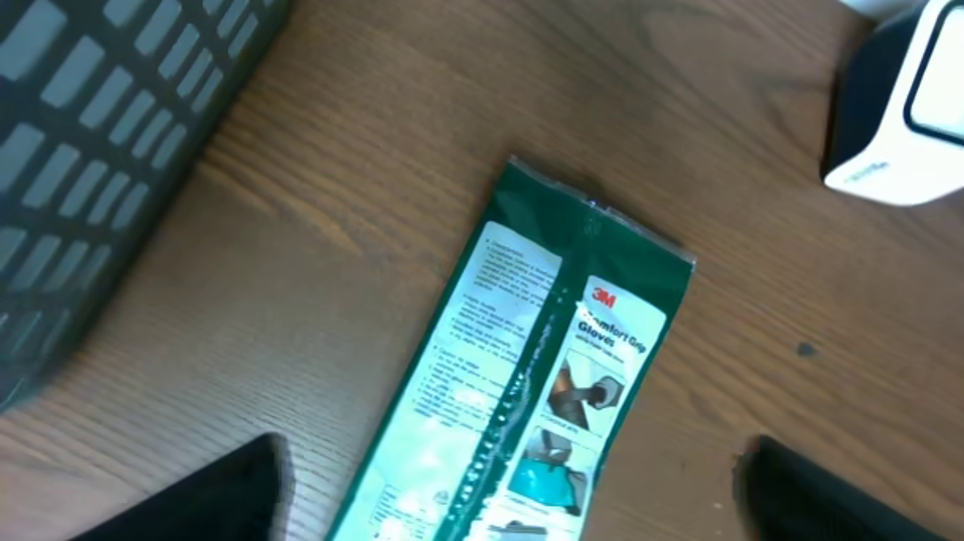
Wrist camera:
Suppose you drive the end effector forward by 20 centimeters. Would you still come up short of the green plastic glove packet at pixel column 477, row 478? no
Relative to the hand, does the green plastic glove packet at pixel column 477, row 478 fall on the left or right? left
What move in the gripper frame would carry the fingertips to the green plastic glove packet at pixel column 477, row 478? 1.8 centimeters left; 15.0 centimeters down; 13.6 centimeters forward
